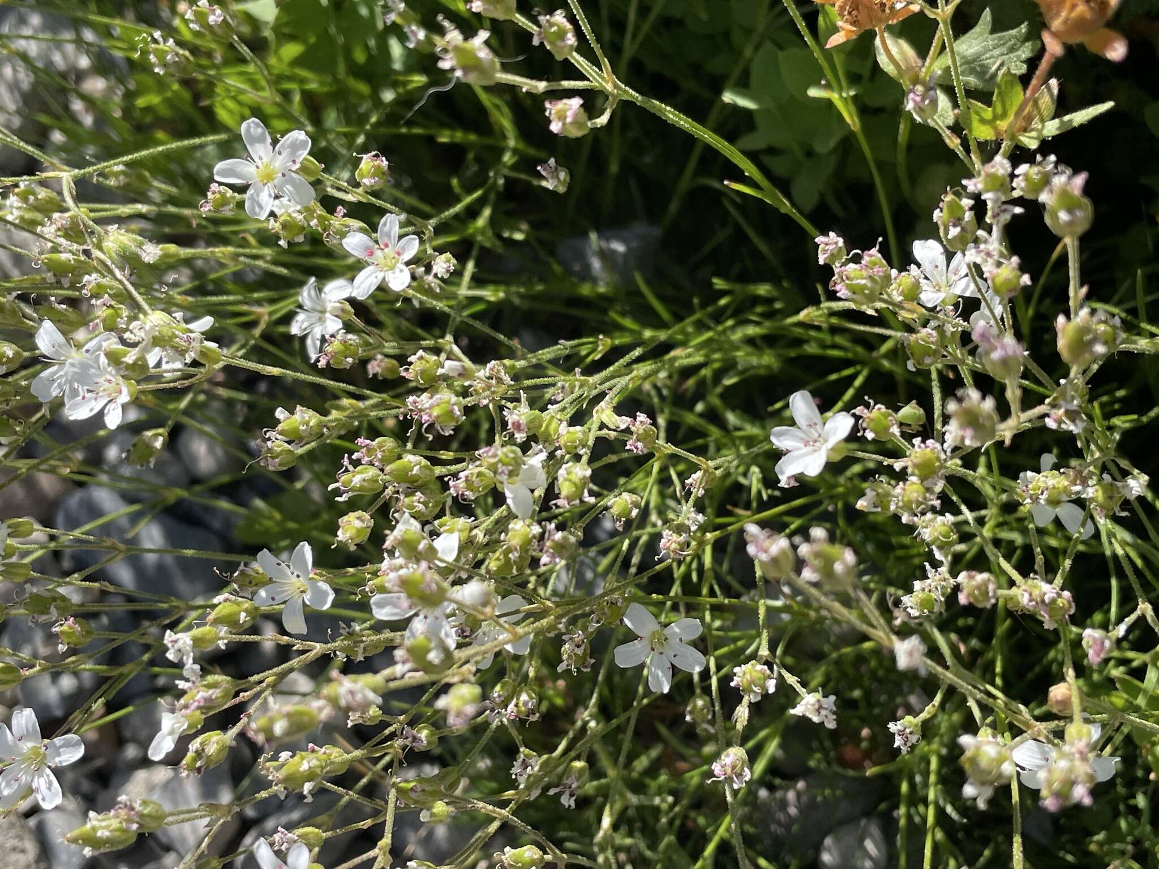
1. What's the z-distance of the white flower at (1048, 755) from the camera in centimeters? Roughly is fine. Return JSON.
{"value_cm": 17}
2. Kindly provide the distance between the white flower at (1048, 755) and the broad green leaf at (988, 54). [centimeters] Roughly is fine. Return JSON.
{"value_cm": 9}
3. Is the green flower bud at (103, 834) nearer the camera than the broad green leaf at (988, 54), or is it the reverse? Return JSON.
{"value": "green flower bud"}
